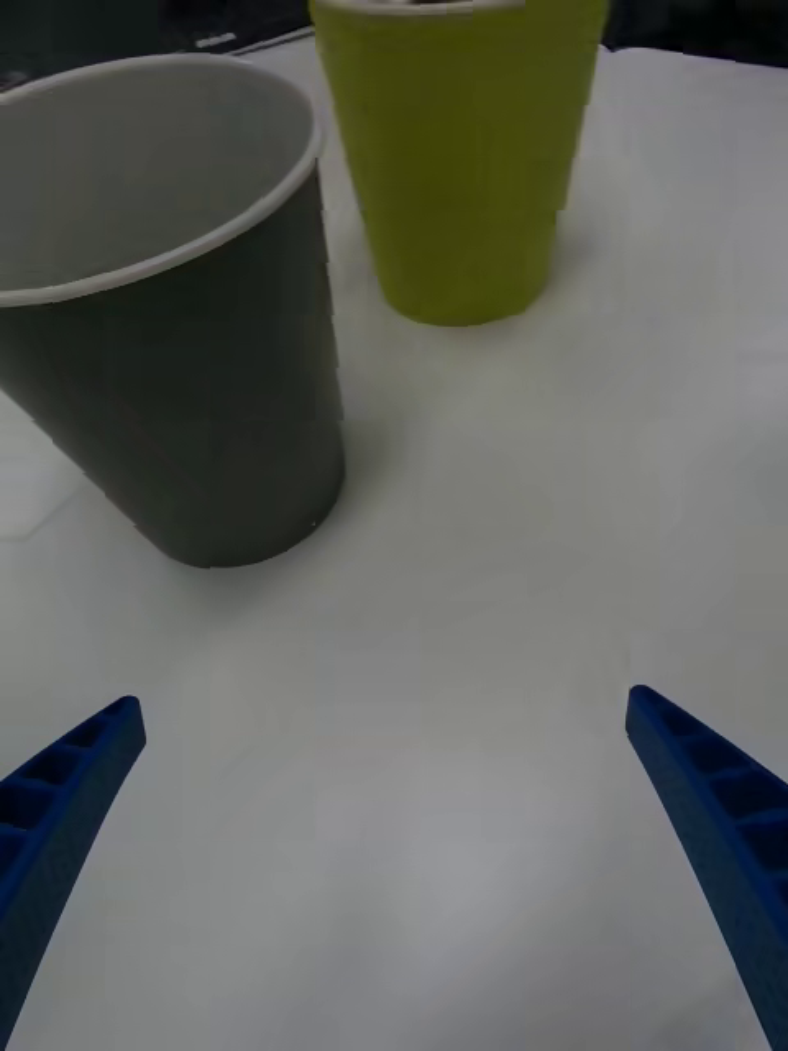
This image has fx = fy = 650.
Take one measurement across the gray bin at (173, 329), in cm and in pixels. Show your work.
Actual size ≈ 28.5 cm
Edge pixels: (144, 57), (184, 561)
Size in pixels = sqrt((184 - 144)^2 + (561 - 57)^2) = 506 px
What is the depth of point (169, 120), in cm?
35.6
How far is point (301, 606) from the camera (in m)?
0.408
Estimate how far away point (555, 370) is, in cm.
50.4
